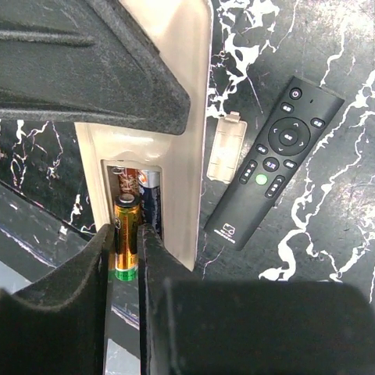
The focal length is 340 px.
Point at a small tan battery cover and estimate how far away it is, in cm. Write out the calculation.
Position in the image: (224, 147)
Opposite edges: (219, 180), (235, 111)
Apparent size = √((235 − 219)² + (180 − 111)²) = 71 px
Actual size ≈ 6.1 cm
Depth = focal length × actual size / apparent size = 340 × 6.1 / 71 = 29.2 cm
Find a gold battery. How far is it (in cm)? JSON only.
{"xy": [127, 219], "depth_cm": 13.7}
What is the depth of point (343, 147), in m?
0.26
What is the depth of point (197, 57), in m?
0.10
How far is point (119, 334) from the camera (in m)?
0.43
